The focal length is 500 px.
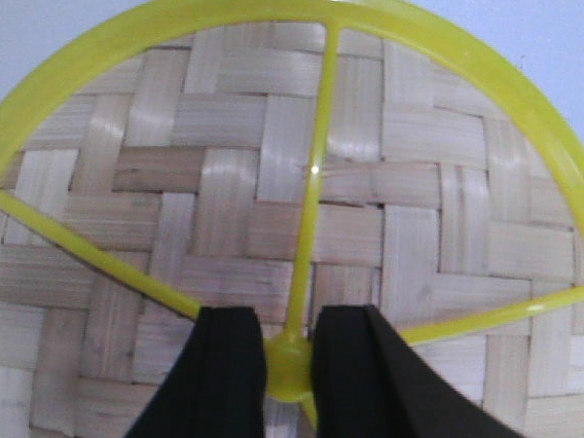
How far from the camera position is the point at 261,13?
0.482 ft

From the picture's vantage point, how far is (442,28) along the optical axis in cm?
15.1

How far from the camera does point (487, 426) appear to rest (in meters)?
0.072

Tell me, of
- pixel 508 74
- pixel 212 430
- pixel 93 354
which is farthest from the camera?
pixel 508 74

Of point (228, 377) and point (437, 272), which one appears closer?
point (228, 377)

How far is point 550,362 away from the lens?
138mm

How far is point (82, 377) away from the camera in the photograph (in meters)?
0.126

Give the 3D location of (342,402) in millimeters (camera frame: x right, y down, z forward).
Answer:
(8, 31, 86)

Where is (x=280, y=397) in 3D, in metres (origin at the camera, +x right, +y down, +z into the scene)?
(-0.003, 0.039, 0.114)

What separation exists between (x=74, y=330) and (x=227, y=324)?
0.167 feet

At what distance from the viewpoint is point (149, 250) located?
0.429 ft

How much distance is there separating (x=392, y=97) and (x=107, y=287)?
0.305ft

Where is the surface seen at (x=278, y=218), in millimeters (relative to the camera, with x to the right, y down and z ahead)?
(-4, 0, 132)

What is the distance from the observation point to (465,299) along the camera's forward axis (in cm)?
13.4

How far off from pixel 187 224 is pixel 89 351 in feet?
0.129

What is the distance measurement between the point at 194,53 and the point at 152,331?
0.078 metres

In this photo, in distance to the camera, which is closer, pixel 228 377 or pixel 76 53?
pixel 228 377

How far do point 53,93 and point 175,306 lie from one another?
0.069 meters

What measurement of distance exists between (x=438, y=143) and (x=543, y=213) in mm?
36

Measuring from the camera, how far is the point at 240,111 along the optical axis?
0.138 metres

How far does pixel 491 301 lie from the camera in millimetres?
135

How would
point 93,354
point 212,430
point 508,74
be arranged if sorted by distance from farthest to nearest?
point 508,74 → point 93,354 → point 212,430

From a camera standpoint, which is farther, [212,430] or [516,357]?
[516,357]
